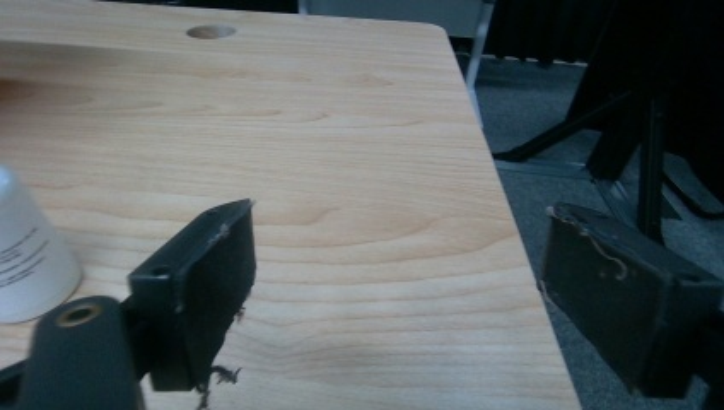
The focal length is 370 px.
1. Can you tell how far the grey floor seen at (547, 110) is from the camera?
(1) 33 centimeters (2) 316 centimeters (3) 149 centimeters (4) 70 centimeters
(3)
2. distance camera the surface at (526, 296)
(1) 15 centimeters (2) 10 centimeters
(1)
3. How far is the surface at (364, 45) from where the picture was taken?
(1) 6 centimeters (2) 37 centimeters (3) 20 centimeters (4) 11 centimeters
(2)
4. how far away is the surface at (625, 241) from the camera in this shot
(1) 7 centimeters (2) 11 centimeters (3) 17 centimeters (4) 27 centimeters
(1)
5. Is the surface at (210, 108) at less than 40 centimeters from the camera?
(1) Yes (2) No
(1)
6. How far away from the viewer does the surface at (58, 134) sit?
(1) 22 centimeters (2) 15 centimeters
(1)
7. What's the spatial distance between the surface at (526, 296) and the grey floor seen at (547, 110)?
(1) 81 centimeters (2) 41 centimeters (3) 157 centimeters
(3)
